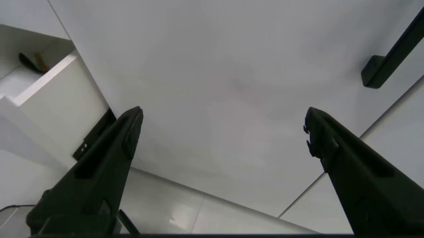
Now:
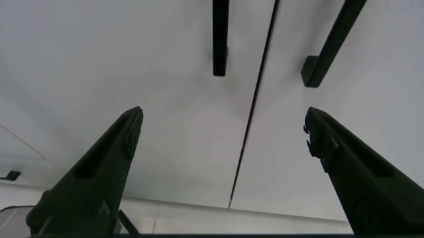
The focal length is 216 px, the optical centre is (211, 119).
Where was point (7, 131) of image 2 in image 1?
[111, 98]
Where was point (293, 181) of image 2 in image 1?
hidden
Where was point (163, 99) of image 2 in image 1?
[290, 90]
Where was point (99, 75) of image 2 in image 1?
[241, 57]
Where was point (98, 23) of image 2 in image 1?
[276, 9]
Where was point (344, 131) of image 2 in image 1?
on the gripper
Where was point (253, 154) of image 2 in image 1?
hidden
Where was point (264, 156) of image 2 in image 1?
hidden
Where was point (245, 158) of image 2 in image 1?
hidden
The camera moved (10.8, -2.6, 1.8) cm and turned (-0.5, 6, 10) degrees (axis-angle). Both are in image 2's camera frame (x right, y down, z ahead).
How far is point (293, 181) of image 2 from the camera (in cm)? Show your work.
In image 1: hidden, so can't triangulate
Depth ≈ 37.6 cm
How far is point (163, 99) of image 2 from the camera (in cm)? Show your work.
In image 1: (290, 90)
Lens distortion: small
With the camera's turn undone = (290, 90) rotated by (0.5, -6, -10) degrees = (259, 78)
Shift in x = 259 − 163 = 96 px
Pixels from centre = 259 − 211 = 48 px
Depth = (focal length × move right − pixels from centre × move ahead) ÷ shift = (216 × 10.8 − 48 × 1.8) ÷ 96 = (2332.8 − 86.4) ÷ 96 = 2246.4 ÷ 96 = 23.4 cm
